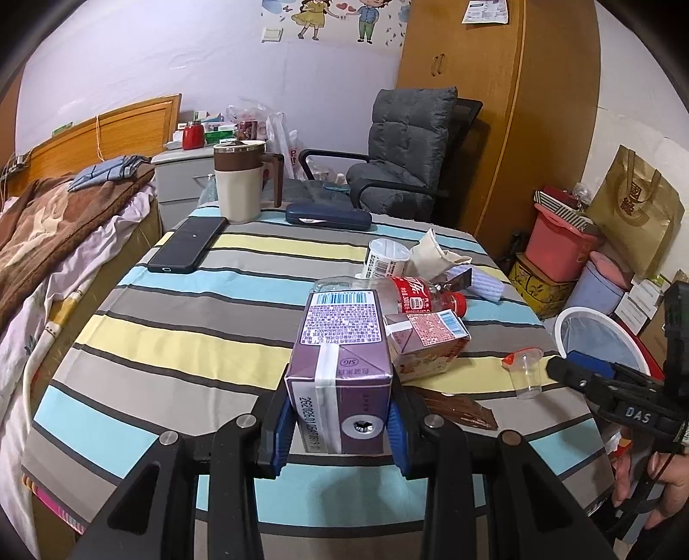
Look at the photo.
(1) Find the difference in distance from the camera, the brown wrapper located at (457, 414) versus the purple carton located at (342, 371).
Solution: It's 99 mm deeper.
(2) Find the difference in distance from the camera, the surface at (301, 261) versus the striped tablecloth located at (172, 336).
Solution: It's 133 mm deeper.
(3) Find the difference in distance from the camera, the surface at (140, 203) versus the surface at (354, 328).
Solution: It's 552 mm deeper.
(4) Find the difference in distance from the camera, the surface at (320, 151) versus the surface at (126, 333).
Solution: It's 697 mm deeper.
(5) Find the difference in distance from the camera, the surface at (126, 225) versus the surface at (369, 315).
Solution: It's 460 mm deeper.
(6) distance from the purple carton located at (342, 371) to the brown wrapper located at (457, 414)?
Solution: Roughly 152 mm.
